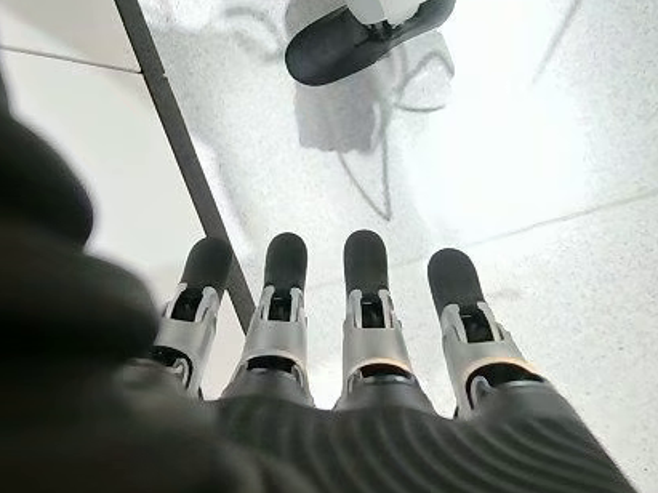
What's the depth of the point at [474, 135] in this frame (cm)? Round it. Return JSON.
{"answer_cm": 53}
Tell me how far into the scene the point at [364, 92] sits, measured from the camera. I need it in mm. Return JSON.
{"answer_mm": 546}
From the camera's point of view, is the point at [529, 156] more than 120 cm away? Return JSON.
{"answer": false}
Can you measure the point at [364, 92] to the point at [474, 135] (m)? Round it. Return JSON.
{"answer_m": 0.13}
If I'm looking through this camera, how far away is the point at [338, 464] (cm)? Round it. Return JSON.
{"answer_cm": 6}
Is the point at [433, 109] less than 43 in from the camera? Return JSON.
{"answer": true}
